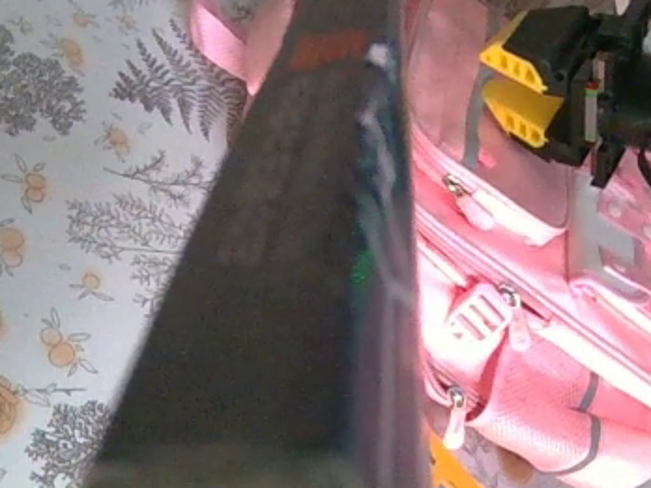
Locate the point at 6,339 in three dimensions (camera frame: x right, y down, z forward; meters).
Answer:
(-0.144, 0.043, 0.334)

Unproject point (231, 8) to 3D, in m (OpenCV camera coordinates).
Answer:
(-0.069, -0.172, 0.540)

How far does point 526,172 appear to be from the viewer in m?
0.479

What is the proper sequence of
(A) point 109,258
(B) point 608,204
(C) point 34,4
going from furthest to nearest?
(B) point 608,204 > (C) point 34,4 > (A) point 109,258

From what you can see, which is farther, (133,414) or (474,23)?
(474,23)

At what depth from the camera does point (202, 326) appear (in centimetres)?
4.6

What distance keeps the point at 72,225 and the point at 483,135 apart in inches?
10.05

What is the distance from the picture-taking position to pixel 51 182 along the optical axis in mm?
384

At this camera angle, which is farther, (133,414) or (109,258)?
(109,258)

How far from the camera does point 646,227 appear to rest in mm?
545

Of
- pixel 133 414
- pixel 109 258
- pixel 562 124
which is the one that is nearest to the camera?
pixel 133 414

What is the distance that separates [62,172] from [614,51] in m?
0.312

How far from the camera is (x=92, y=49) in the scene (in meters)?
0.440

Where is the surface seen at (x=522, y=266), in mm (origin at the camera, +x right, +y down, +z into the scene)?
(125, 14, 455)

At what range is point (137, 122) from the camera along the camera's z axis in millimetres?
438

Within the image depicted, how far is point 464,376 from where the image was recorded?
0.458m

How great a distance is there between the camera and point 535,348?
1.545 ft

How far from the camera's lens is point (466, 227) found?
0.448 m

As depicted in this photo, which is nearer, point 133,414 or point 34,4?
point 133,414

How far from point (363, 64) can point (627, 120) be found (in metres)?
0.390

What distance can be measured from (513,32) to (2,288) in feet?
1.056

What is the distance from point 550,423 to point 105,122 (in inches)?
12.86

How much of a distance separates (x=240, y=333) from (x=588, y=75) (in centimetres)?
41.8
